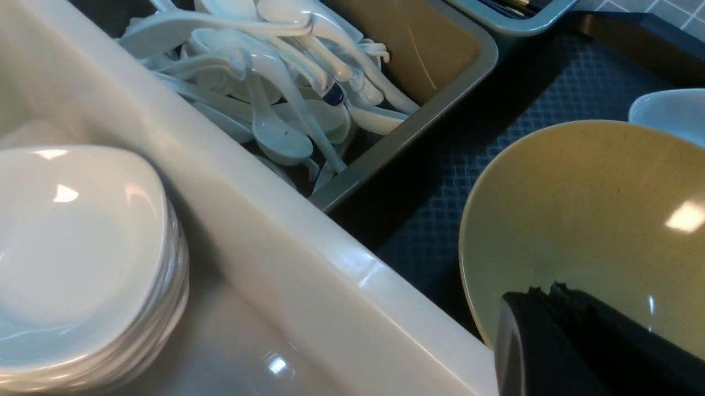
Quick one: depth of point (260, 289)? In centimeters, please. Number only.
31
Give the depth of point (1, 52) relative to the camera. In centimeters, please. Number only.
36
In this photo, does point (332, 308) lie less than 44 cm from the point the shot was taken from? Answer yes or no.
Yes.
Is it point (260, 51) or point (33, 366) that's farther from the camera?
point (260, 51)
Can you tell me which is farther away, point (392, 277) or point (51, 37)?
point (51, 37)
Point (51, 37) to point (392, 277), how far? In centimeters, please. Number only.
24
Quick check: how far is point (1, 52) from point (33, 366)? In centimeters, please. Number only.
25
